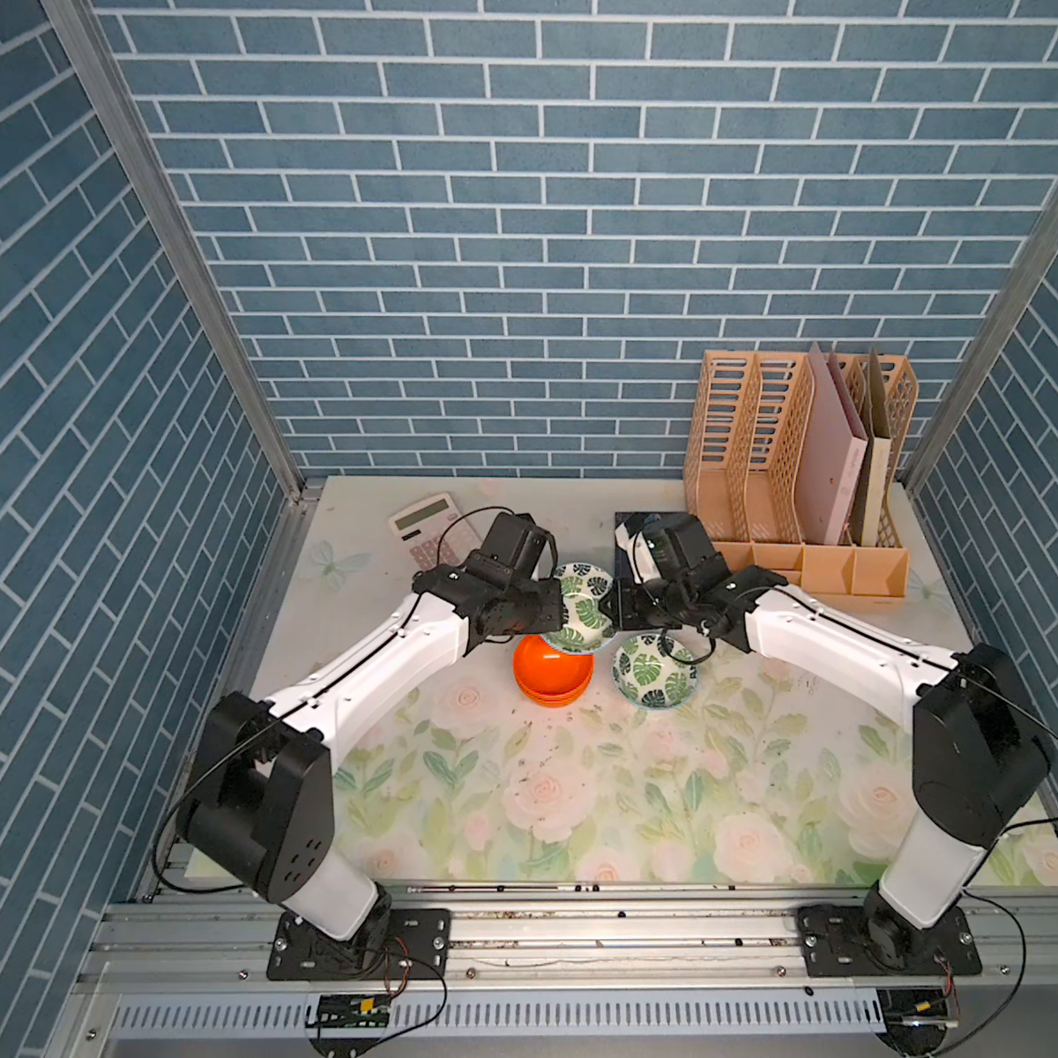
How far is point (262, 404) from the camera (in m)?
1.106
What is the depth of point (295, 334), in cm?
102.7
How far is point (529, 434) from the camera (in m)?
1.194
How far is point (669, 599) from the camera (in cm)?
74.0
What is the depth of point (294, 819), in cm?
43.1
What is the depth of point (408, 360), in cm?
106.6
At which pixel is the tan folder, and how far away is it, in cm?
(875, 491), 94.8 cm
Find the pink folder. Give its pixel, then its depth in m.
(834, 441), 0.899 m
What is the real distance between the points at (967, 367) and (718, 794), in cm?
79.2
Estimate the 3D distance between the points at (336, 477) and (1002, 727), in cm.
113.1
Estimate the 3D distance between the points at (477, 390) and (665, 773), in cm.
68.7
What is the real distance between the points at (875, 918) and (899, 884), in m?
0.077
